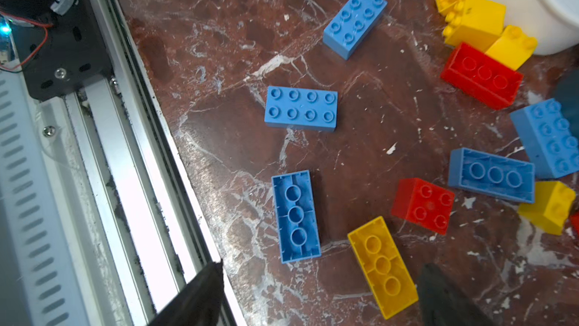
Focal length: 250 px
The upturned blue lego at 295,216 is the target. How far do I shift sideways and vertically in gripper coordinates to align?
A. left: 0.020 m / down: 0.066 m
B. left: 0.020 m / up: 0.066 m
A
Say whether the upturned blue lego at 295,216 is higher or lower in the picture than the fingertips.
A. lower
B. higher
B
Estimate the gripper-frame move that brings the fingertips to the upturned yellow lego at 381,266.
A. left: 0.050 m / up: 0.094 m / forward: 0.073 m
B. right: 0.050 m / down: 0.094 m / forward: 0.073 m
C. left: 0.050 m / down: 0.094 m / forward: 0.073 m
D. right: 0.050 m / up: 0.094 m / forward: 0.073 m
B
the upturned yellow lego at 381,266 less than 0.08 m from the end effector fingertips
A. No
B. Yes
A
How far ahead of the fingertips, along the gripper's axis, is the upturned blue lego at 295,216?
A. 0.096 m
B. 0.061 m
A
